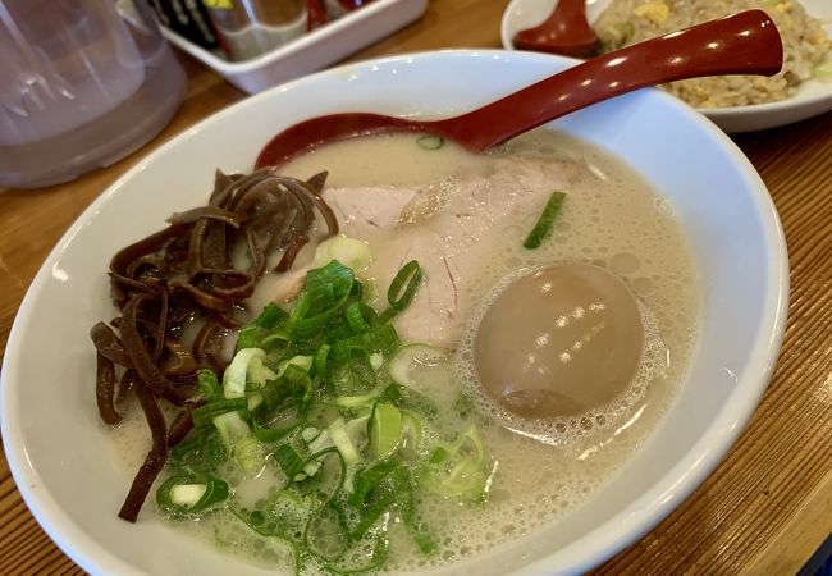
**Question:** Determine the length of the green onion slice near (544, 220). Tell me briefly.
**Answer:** Somewhere around 18 mm.

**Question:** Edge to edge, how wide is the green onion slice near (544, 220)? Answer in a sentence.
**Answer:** I'd put it at 4 mm.

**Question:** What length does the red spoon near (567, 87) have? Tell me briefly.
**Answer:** 153 mm or so.

